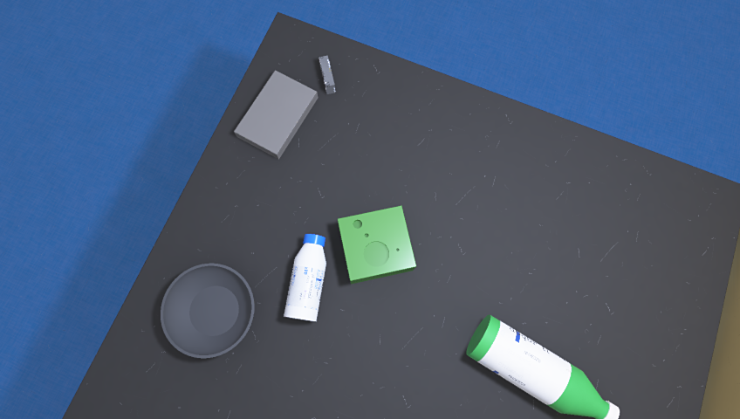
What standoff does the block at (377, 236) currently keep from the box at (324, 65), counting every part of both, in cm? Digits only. 21.5
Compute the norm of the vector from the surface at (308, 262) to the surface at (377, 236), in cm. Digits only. 10.1
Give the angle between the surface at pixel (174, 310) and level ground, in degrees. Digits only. 47
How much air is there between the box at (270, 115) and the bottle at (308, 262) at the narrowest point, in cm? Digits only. 13.1
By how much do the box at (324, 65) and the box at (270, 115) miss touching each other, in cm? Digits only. 1.5
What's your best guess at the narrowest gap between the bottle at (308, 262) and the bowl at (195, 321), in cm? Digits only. 4.0
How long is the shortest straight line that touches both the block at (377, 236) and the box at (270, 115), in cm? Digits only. 14.0
